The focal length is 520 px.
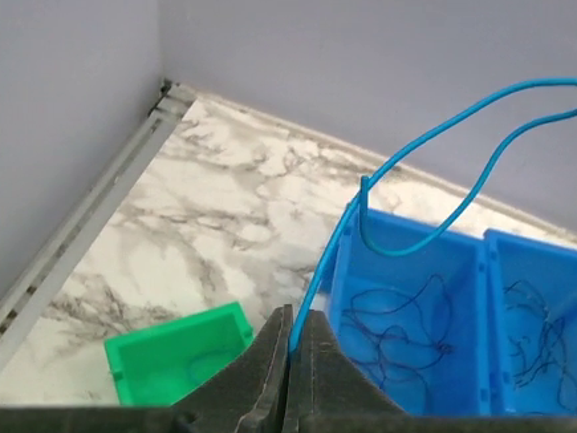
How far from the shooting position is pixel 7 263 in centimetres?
55.3

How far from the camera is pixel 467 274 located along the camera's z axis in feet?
1.72

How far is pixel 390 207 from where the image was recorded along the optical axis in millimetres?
689

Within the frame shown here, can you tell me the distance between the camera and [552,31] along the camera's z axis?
1.840 ft

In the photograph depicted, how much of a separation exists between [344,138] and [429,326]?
30.7 centimetres

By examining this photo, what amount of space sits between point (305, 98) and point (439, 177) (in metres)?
0.22

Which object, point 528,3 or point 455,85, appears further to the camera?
point 455,85

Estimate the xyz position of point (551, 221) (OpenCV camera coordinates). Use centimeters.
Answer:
(38.3, 0.6, 73.3)

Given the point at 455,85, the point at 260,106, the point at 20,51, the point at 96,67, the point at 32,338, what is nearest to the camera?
the point at 20,51

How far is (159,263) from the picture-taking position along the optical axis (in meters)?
0.57

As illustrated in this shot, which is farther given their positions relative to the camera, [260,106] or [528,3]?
[260,106]

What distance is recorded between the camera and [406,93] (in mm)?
670

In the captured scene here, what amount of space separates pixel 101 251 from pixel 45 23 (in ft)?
0.74

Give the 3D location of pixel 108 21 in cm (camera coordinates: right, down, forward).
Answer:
(-19.5, -21.0, 59.3)

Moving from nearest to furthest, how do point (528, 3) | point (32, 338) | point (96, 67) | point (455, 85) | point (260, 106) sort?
point (32, 338), point (528, 3), point (96, 67), point (455, 85), point (260, 106)

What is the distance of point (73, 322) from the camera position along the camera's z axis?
51.8cm

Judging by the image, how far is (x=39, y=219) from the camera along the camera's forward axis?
0.58 m

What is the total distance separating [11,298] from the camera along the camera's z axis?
1.804 feet

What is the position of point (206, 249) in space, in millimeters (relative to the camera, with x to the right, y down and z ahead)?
(-93, 38, 597)

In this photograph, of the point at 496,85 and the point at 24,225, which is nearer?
the point at 24,225

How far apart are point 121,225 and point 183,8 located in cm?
29.4

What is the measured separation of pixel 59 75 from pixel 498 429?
58.2 centimetres

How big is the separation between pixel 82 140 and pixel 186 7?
0.712ft
